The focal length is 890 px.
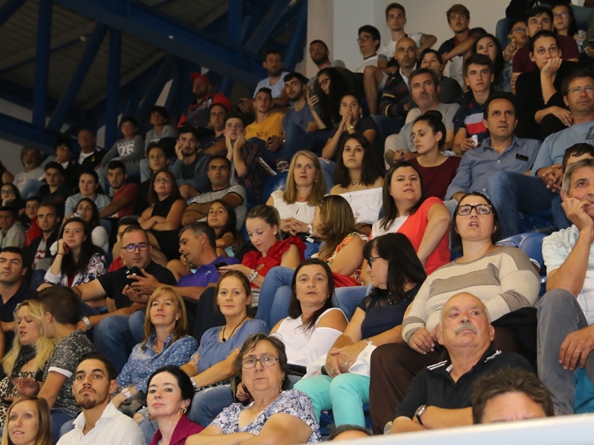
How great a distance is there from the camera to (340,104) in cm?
624

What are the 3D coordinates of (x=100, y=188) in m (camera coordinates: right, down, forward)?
(-1.66, -0.29, 7.50)

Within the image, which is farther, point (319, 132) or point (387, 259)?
point (319, 132)

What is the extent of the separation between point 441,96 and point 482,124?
72 centimetres

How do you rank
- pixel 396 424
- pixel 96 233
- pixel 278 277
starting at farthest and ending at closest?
pixel 96 233
pixel 278 277
pixel 396 424

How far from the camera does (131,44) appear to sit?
1211 centimetres

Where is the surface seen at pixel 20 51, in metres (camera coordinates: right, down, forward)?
(-3.90, -2.41, 12.54)

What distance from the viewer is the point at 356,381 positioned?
3038 millimetres

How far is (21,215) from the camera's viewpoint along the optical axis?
7.91 metres

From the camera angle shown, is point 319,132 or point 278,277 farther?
point 319,132

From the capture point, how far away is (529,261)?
10.3ft

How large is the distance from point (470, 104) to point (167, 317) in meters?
2.44

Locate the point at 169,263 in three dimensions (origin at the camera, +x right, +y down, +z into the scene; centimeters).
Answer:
(-75, 24, 522)

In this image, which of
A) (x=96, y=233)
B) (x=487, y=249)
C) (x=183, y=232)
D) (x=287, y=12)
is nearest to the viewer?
(x=487, y=249)

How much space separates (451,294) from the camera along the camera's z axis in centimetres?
313

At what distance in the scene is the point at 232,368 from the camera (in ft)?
12.1

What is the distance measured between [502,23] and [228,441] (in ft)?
15.2

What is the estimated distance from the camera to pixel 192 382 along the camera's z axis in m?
3.73

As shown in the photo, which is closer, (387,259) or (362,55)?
(387,259)

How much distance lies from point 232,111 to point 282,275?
130 inches

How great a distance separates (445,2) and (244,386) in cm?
560

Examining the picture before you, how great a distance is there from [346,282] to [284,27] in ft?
21.9

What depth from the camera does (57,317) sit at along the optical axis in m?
4.53
